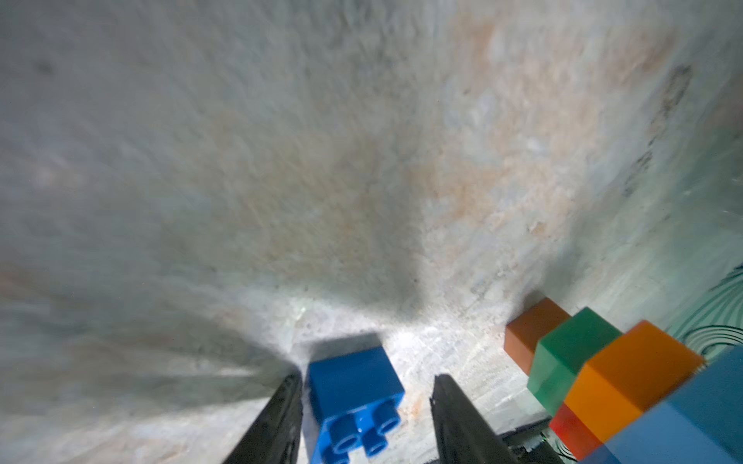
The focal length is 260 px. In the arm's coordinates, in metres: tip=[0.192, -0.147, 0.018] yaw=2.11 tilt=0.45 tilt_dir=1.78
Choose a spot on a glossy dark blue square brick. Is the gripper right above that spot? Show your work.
Glossy dark blue square brick: pixel (353, 385)
Where the gripper would land: (366, 384)
Offset right in the image ≈ -0.005 m
Offset up in the image ≈ 0.005 m
Image right, in the arm's axes = (cos(yaw), sin(yaw)) = (cos(2.11), sin(2.11)) = (-0.513, 0.858)
Image up, in the arm's axes = (-sin(yaw), cos(yaw)) = (-0.858, -0.513)
Move = offset right × image right + offset up × image up = -0.005 × (-0.513, 0.858) + 0.005 × (-0.858, -0.513) = (-0.002, -0.007) m
Target = tip + move = (0.192, -0.147) + (-0.002, -0.007) = (0.190, -0.154) m
Distance to move = √((-0.002)² + (-0.007)²) = 0.007 m
Lined up (within 0.02 m)? 0.007 < 0.02, so yes
